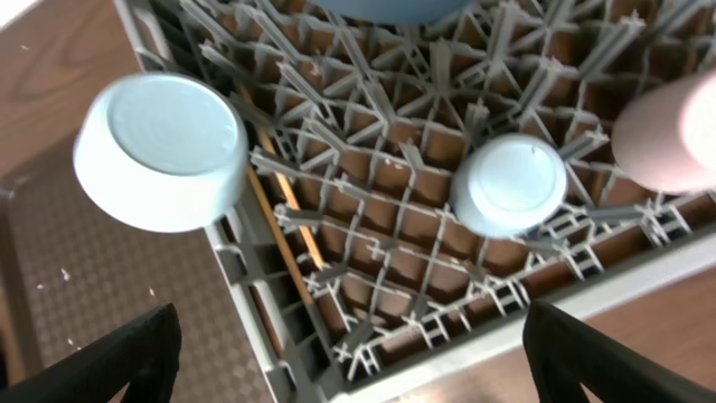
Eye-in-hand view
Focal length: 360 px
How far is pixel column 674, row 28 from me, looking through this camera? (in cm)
approximately 27.4 centimeters
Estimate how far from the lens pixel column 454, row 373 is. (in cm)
approximately 29.0 centimeters
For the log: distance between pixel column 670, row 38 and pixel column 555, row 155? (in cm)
approximately 17.4 centimeters
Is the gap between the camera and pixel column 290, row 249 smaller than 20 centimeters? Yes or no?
no
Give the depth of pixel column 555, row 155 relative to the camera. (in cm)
approximately 21.4 centimeters
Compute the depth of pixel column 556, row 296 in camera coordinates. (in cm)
approximately 28.8 centimeters
